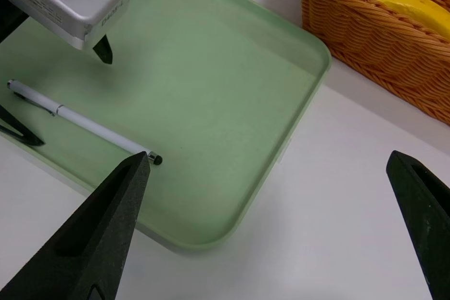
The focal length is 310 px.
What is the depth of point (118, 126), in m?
0.259
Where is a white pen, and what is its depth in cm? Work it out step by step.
Location: (37, 98)
Opposite edges: (7, 83), (161, 163)
Size in the image = √((161 − 7)² + (163 − 83)²) = 174 px
True size ≈ 13.8 cm
Depth = focal length × true size / size in the image = 310 × 13.8 / 174 = 24.6 cm
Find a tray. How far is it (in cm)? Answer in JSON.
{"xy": [202, 92], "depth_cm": 29.1}
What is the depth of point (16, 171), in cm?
22.8
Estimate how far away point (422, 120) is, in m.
0.335
